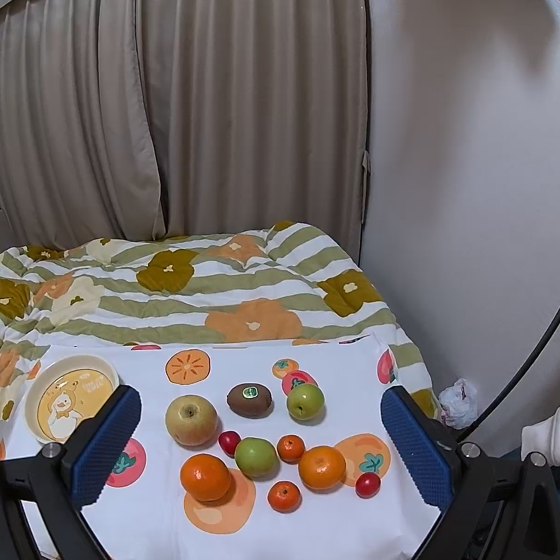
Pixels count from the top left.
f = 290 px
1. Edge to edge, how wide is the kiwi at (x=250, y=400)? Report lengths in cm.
6.7 cm
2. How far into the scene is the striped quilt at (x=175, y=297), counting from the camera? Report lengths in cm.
97.7 cm
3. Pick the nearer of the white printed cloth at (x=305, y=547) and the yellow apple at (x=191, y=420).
The white printed cloth
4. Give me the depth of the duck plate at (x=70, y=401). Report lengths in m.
0.398 m
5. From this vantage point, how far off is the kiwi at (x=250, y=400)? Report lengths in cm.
38.9 cm
